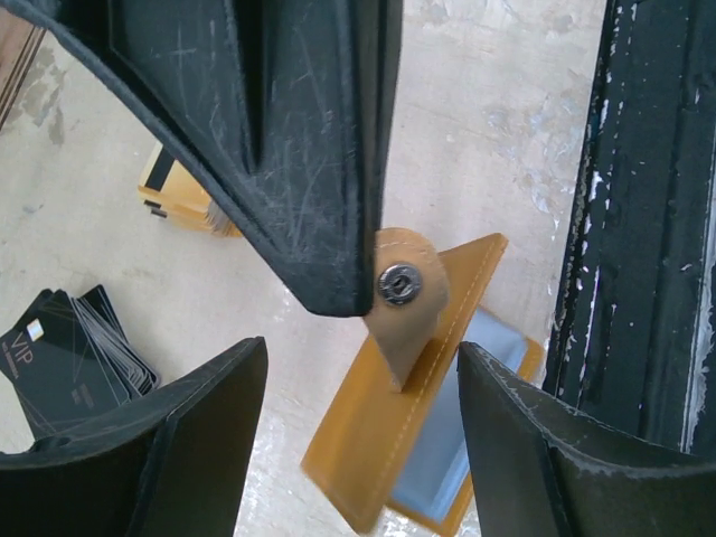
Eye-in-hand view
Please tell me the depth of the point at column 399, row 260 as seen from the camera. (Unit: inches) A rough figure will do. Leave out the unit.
4

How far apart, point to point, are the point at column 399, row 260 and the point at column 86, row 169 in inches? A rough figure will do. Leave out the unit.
13

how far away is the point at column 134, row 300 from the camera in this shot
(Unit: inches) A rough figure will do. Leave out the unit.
13

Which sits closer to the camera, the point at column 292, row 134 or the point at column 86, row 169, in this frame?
point at column 292, row 134

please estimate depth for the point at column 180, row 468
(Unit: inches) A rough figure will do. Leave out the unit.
3

